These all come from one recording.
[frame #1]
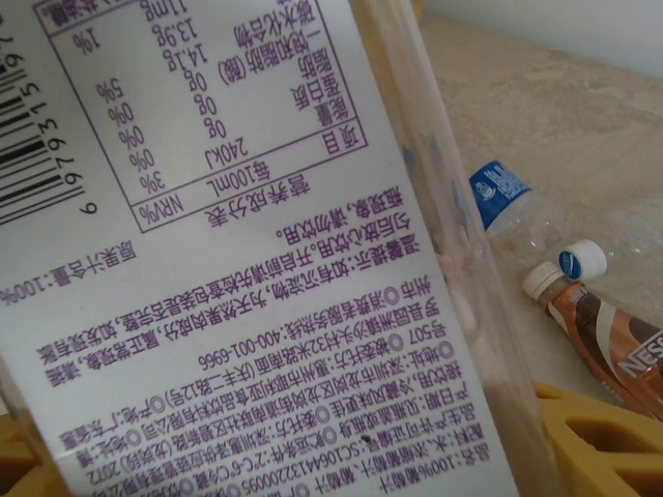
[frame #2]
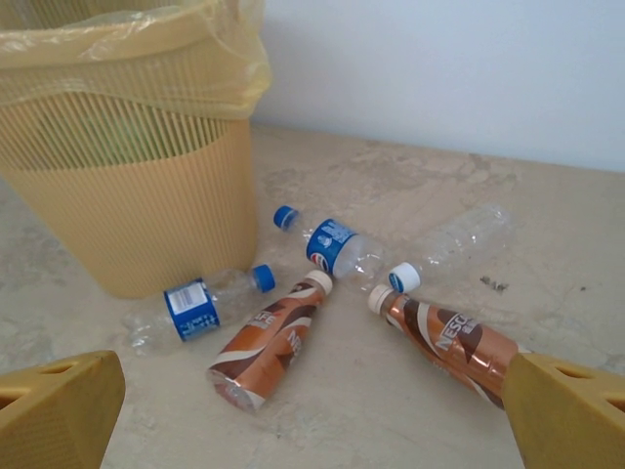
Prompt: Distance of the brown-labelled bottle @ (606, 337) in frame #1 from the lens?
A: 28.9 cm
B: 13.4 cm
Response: A

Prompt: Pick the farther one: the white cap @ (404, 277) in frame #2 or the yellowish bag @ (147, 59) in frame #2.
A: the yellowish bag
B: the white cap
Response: B

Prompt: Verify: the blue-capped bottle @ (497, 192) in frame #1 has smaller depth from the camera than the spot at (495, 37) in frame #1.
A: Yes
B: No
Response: A

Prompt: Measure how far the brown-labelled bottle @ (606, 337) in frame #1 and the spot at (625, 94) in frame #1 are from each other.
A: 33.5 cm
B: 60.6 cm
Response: A

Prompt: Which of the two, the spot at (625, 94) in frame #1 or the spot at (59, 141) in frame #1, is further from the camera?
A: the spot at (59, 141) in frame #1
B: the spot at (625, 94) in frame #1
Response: B

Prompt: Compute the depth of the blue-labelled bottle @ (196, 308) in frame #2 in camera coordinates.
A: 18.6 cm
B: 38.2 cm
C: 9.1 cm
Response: B

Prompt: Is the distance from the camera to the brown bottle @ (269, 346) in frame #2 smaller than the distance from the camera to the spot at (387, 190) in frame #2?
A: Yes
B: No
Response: A

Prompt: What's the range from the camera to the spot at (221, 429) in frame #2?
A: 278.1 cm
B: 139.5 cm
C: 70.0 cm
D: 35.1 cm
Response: D

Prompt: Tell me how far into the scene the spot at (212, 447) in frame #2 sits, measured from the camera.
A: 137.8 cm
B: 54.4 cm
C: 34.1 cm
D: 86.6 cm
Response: C

